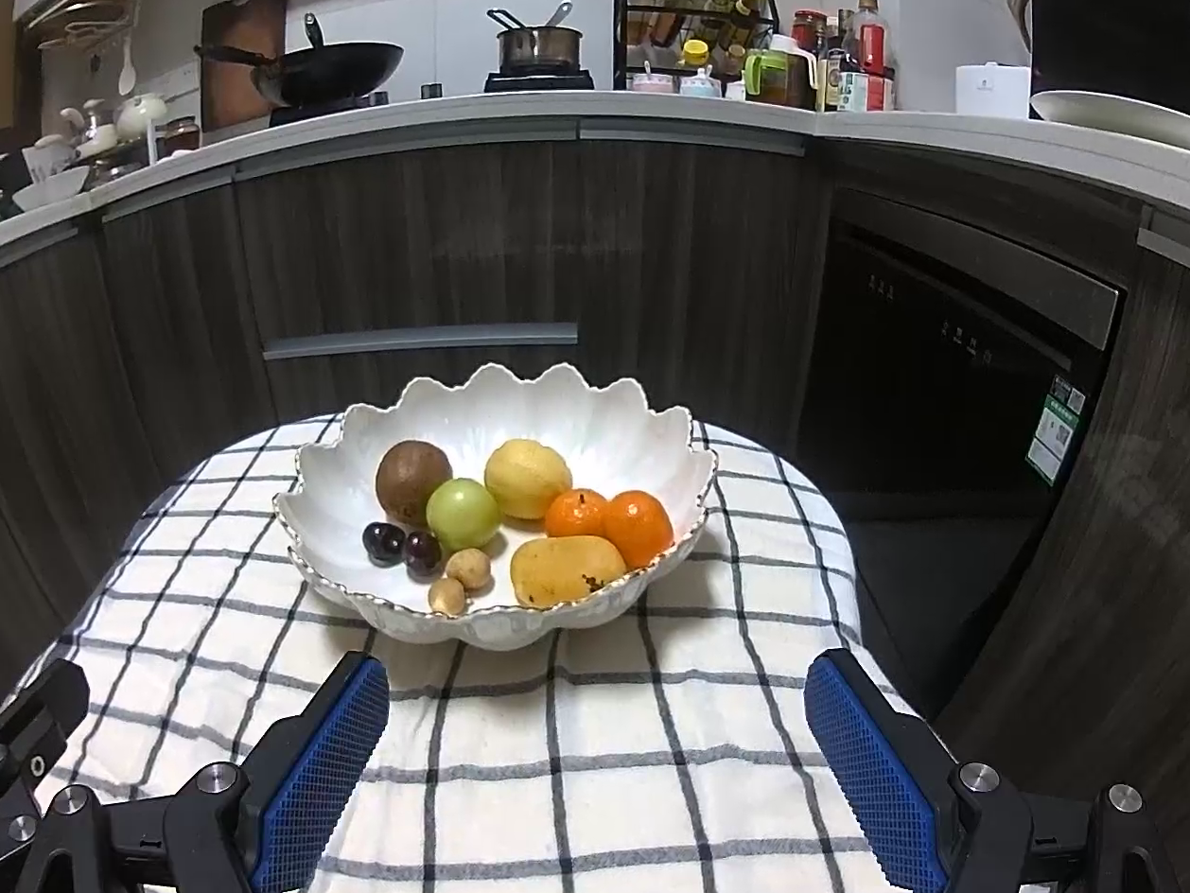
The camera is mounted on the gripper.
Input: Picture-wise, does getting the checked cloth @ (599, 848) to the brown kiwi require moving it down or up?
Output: up
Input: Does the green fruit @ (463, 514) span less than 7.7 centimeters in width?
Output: Yep
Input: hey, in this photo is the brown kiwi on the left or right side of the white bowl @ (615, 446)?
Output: left
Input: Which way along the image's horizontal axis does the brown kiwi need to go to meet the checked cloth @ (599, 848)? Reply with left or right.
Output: right
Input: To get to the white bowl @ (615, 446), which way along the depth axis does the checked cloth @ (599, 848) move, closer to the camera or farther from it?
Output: farther
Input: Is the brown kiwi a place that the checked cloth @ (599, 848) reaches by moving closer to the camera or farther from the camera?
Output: farther
